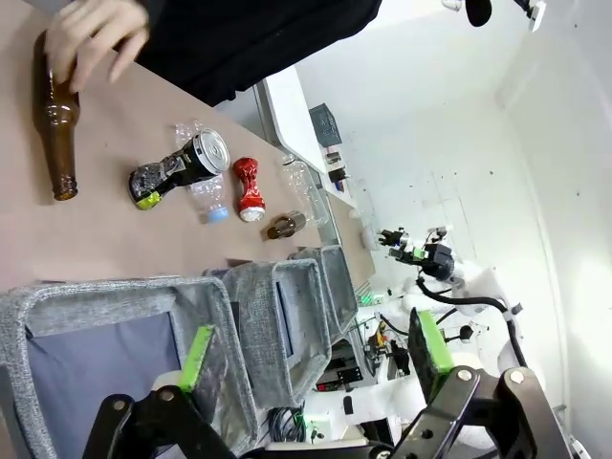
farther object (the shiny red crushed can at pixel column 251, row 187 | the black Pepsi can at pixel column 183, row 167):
shiny red crushed can
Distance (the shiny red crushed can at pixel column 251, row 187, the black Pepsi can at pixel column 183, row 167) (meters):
0.3
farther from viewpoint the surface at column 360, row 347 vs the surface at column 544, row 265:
surface at column 544, row 265
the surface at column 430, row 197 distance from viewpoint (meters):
3.2
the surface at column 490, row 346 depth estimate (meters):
3.0
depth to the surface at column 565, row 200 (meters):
2.4
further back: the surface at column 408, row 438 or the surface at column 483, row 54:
surface at column 483, row 54
